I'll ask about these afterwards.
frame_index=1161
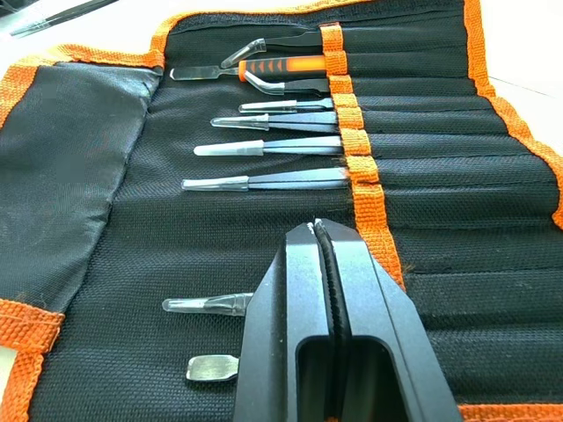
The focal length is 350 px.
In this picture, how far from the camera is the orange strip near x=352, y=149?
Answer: 0.126 metres
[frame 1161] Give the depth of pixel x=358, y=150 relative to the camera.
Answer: 0.126 metres
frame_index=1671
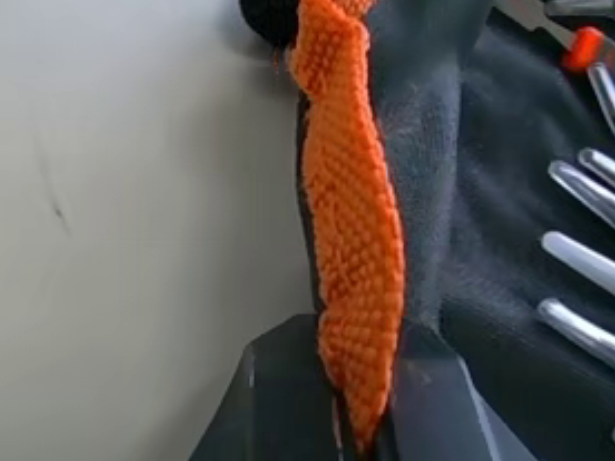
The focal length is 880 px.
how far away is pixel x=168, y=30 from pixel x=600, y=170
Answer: 0.089 metres
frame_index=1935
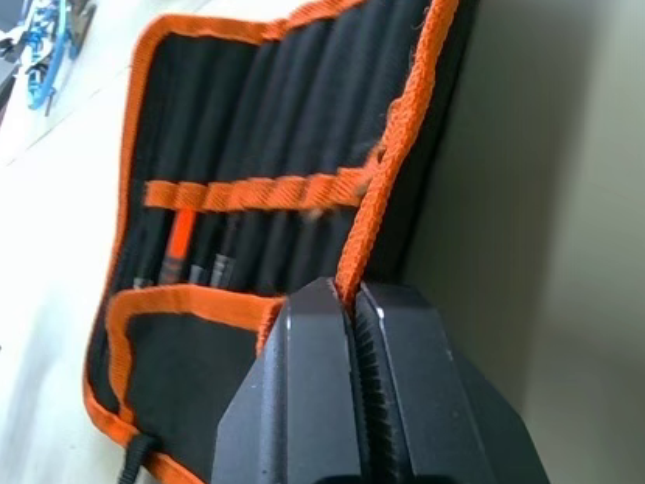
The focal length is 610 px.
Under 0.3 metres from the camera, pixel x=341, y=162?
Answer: yes
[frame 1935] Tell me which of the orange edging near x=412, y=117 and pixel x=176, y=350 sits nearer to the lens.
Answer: the orange edging near x=412, y=117
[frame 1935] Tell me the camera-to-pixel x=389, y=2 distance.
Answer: 0.162 metres
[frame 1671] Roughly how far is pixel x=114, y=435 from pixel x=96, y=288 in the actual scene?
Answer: 0.017 metres
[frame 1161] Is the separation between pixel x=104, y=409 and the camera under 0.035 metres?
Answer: no
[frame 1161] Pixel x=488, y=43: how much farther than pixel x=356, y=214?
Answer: 0.060 metres
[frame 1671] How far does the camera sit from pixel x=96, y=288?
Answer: 0.096 metres
